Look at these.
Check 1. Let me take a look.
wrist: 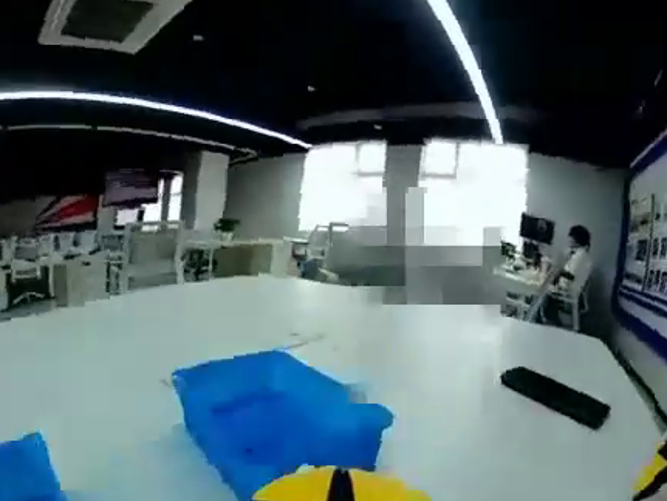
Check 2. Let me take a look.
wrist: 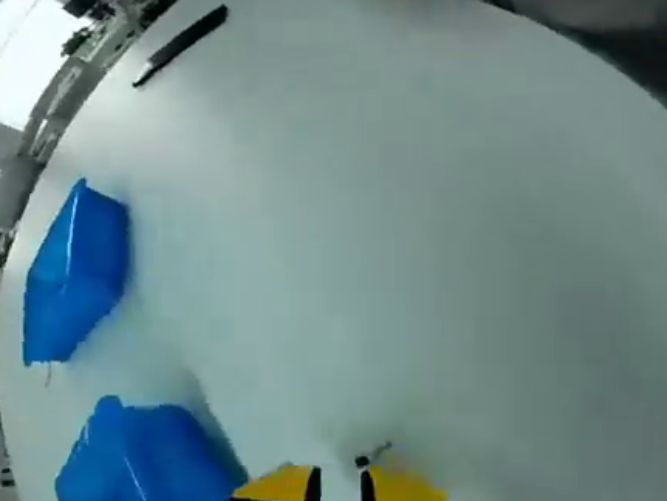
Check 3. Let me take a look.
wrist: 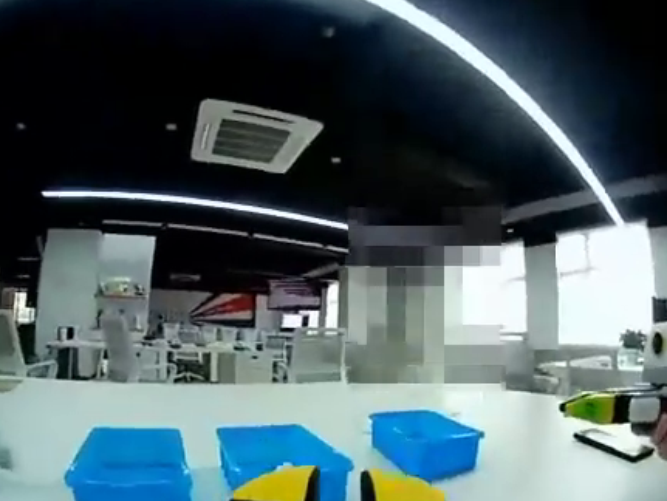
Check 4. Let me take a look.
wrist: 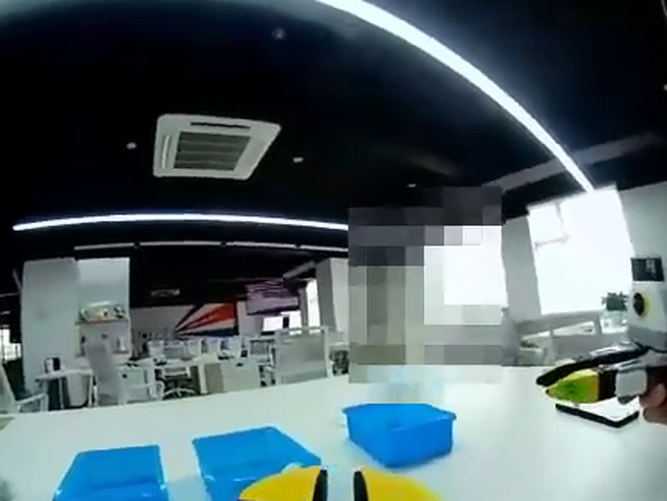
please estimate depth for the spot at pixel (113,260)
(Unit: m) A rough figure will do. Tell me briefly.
Around 3.5 meters.

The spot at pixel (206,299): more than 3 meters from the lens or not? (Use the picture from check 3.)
yes

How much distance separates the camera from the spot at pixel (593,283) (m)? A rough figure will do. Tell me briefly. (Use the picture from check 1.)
Maybe 3.4 meters.

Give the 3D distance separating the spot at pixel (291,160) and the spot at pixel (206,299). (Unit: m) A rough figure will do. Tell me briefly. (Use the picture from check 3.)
Straight line: 3.3 meters.

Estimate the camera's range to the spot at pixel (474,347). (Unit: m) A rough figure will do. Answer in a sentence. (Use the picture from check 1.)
That's 0.5 meters.

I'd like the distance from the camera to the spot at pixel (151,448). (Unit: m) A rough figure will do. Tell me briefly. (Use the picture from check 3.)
Around 0.3 meters.

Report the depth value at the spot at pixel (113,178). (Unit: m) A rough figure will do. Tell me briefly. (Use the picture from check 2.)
Looks like 0.3 meters.

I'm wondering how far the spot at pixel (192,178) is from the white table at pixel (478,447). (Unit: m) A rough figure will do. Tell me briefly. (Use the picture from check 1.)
Best guess: 6.6 meters.

